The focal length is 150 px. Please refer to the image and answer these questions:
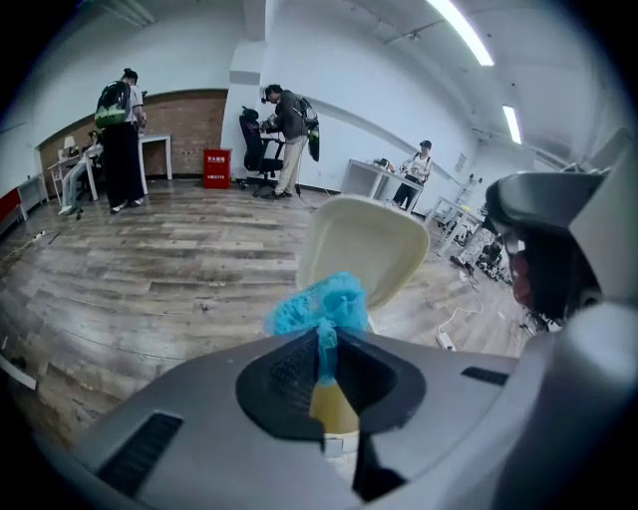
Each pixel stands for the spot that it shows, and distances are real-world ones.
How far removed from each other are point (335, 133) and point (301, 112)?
98.0 centimetres

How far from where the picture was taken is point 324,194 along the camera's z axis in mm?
2545

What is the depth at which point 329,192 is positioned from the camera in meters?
2.730

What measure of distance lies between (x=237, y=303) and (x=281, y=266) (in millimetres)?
353

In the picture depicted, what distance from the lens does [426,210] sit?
11.543 feet

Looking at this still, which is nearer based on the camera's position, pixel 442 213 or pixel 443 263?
pixel 443 263

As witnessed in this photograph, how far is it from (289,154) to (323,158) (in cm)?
99.6

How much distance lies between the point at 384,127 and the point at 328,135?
3.360 ft

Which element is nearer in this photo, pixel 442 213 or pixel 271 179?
pixel 271 179

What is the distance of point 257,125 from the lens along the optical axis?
159.3cm

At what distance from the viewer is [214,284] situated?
674 mm

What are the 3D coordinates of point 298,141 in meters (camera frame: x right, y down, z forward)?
(-0.258, -1.226, 1.461)

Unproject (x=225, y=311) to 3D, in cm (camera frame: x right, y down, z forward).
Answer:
(-43.7, 27.9, 58.7)

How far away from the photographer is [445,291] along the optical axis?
3.784 ft

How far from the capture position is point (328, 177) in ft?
8.366

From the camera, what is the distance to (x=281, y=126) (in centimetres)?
137.6

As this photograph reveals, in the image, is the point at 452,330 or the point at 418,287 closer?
the point at 452,330
